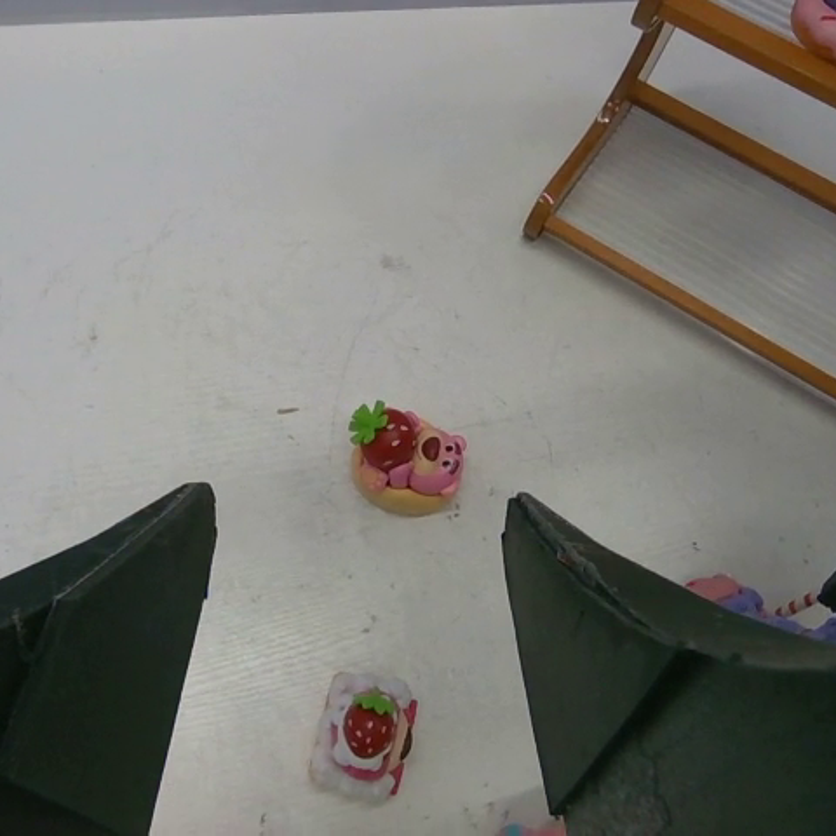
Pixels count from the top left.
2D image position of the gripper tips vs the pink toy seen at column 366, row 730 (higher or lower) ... higher
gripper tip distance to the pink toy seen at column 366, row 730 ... 15.8 cm
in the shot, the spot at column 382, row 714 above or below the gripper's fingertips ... below
